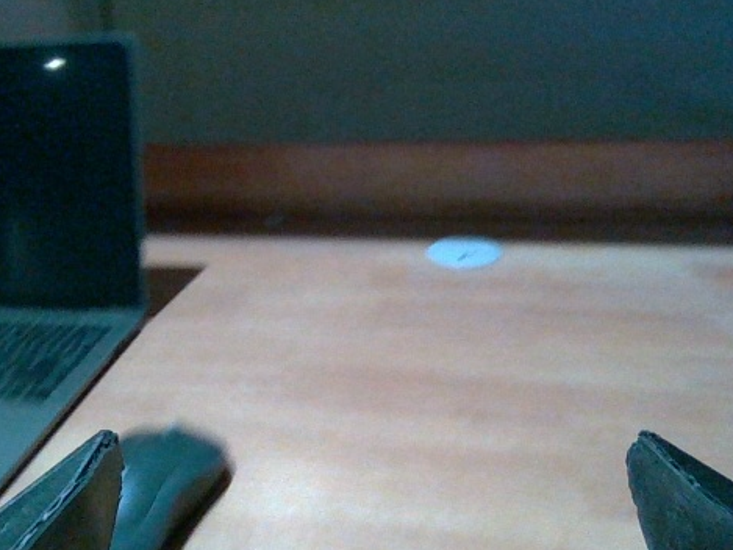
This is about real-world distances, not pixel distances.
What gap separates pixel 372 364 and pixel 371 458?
0.321 feet

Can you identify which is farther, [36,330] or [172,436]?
[36,330]

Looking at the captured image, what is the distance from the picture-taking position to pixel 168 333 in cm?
47.9

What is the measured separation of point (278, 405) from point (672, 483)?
0.317 metres

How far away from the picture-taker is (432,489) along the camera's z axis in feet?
1.037

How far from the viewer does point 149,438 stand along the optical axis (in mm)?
300

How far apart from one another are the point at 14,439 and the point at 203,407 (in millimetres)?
112

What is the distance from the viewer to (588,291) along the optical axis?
1.725 feet

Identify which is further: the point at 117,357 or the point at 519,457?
the point at 117,357

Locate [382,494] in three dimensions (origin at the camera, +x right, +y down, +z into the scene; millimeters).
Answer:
(8, 113, 314)

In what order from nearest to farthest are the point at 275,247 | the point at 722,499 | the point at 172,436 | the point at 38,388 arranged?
the point at 722,499 < the point at 172,436 < the point at 38,388 < the point at 275,247

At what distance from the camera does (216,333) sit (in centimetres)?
47.7

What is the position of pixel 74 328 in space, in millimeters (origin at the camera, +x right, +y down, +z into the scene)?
(-225, 41, 461)

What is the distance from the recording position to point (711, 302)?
1.650 ft

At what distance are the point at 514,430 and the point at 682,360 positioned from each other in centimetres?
14.5

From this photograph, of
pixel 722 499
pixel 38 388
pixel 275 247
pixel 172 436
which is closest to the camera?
pixel 722 499

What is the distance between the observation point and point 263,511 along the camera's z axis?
0.303 m

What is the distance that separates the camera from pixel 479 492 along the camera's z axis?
12.38 inches

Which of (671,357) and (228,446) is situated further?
(671,357)

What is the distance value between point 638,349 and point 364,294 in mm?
213

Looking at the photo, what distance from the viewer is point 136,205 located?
471 mm

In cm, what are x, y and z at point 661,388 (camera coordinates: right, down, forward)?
(18.4, 7.2, 39.9)

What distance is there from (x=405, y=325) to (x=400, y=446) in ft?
0.470
